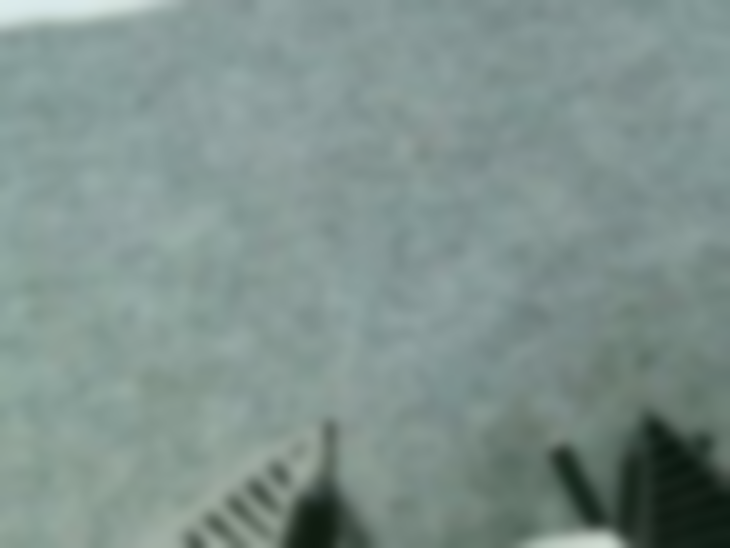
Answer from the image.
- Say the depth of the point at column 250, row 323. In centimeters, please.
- Approximately 27.0 cm
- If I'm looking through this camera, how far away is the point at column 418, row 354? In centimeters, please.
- Approximately 25.5 cm
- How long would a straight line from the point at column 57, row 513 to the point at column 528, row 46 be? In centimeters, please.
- Approximately 21.7 cm
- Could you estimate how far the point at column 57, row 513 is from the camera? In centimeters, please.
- Approximately 24.5 cm
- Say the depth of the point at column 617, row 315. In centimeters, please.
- Approximately 25.3 cm
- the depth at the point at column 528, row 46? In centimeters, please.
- Approximately 31.9 cm
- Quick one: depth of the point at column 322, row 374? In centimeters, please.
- Approximately 25.7 cm
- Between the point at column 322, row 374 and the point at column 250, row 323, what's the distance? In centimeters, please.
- Approximately 3.0 cm
